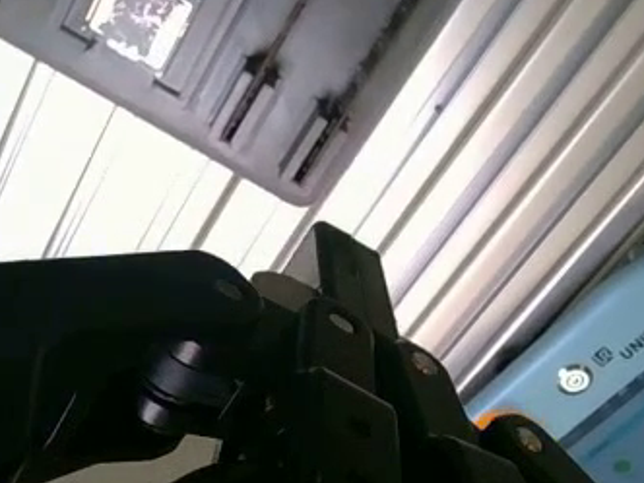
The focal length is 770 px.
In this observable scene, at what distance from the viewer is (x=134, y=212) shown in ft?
1.223

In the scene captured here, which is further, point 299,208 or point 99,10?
point 299,208

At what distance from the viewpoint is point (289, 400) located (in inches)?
3.67

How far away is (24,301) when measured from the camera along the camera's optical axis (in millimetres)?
89

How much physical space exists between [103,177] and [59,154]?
23mm

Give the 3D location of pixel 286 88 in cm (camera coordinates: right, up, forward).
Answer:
(-1.6, 6.6, 33.7)

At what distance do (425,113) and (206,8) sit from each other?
0.349ft

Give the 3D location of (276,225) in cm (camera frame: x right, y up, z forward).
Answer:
(-2.2, 0.7, 37.5)

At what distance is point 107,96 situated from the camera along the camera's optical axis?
0.340 metres

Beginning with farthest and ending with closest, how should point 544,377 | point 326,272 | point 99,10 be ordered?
point 544,377
point 99,10
point 326,272

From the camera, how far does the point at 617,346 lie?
1.194ft

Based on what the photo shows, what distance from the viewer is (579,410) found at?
1.245 feet

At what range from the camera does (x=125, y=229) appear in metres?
0.377

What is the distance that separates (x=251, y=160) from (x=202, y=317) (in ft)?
0.829

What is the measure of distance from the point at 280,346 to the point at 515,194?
0.903 feet

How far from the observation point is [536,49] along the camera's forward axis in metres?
0.339

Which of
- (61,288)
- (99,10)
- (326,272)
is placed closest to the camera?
(61,288)

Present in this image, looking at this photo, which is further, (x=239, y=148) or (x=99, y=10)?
(x=239, y=148)

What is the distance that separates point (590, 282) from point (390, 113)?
5.29 inches

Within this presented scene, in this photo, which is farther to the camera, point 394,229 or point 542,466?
point 394,229

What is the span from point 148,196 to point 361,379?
0.926 feet

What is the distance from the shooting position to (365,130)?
1.153 feet

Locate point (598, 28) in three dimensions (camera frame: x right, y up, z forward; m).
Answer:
(0.118, 0.091, 0.336)
